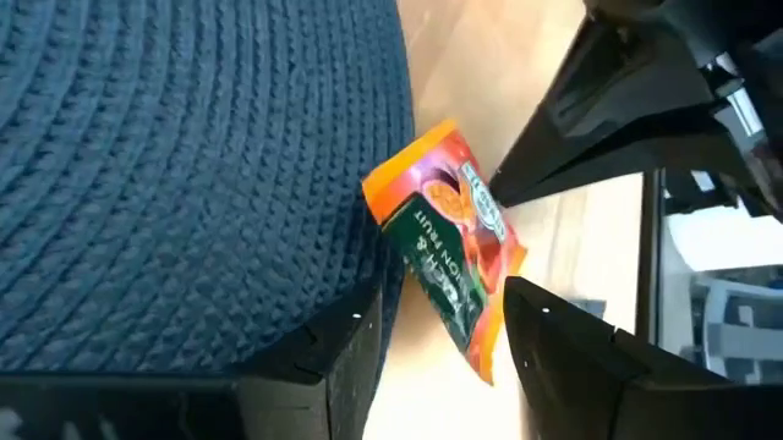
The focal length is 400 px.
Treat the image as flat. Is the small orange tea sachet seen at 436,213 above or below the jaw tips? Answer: above
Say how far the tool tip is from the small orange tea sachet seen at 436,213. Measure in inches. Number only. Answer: 1
